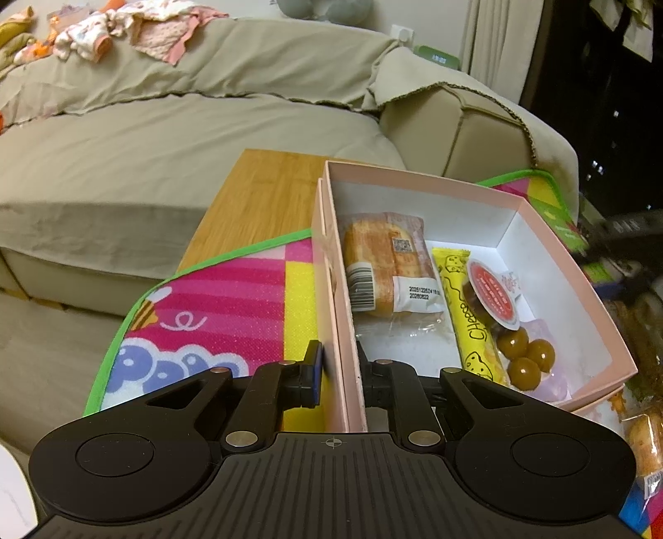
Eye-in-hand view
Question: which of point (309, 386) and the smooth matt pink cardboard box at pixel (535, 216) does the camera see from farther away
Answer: The smooth matt pink cardboard box at pixel (535, 216).

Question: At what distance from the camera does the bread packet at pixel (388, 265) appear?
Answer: Around 0.194 metres.

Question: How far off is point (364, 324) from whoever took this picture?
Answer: Around 0.186 metres.

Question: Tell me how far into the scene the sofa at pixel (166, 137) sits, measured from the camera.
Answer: Around 0.526 metres.

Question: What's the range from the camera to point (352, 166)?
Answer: Around 0.217 metres.

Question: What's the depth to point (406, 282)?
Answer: Around 0.186 metres.

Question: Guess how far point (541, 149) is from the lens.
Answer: Around 0.371 metres.

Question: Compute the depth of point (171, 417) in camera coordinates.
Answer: Around 0.061 metres.

